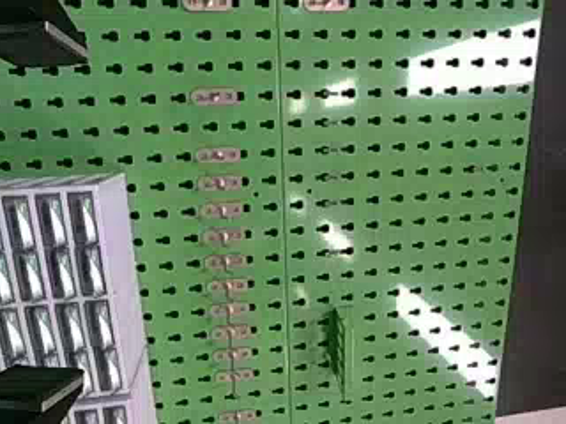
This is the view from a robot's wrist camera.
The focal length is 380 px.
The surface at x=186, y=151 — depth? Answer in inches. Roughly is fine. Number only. 26
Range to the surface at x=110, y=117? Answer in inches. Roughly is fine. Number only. 25
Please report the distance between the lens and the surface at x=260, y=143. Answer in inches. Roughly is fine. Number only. 27
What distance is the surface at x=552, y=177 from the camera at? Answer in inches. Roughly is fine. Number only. 34
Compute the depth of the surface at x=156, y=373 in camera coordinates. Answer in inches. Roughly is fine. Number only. 29
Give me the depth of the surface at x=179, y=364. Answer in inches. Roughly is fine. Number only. 29
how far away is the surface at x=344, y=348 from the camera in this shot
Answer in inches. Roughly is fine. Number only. 29
